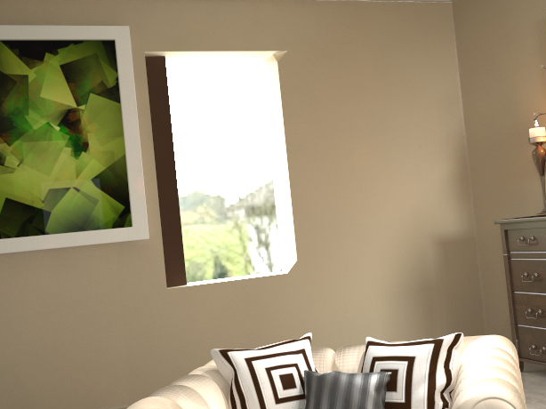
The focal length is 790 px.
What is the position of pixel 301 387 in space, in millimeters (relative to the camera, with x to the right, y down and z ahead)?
(72, 448, 1932)

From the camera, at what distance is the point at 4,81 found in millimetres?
4190

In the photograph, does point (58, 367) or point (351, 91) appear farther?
point (351, 91)

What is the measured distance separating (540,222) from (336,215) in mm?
1367

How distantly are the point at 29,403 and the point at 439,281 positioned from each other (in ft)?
8.30

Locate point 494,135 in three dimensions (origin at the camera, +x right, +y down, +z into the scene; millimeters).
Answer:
(1387, -431, 4838)

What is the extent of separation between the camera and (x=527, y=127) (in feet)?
14.8

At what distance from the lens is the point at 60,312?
4253 millimetres

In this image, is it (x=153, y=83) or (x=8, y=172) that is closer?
(x=8, y=172)

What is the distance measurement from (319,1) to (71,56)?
1.54 metres

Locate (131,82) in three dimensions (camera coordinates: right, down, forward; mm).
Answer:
(-774, -671, 4382)

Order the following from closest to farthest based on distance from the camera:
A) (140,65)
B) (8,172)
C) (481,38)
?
(8,172) → (140,65) → (481,38)

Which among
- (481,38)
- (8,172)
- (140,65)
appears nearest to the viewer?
(8,172)

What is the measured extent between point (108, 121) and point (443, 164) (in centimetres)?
214

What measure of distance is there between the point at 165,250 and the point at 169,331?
46 centimetres

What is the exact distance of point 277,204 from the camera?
4957mm

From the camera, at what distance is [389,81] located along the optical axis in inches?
196

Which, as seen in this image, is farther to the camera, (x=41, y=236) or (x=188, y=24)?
(x=188, y=24)

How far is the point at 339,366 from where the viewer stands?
2.06 meters

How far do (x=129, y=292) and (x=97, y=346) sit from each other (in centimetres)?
33

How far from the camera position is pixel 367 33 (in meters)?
4.95

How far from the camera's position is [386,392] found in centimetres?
186

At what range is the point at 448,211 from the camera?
507cm
